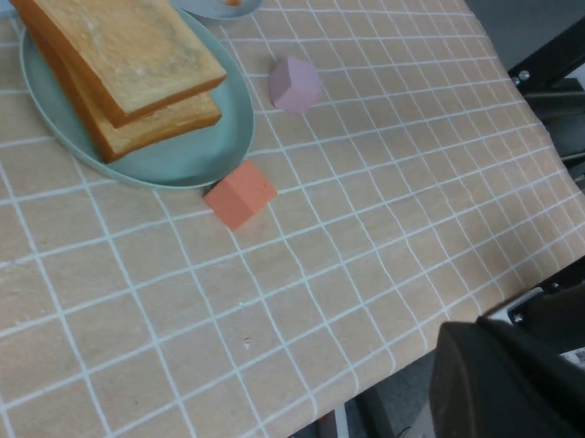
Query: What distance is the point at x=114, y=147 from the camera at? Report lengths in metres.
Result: 0.383 m, roughly.
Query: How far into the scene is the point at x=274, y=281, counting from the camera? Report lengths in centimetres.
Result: Around 45.4 cm.
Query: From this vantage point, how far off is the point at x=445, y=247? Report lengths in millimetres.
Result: The camera is 622 mm from the point at x=445, y=247.
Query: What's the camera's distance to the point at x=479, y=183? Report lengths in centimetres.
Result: 73.4 cm.
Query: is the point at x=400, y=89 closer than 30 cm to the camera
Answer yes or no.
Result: No
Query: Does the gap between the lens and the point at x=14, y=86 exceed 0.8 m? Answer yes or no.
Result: No
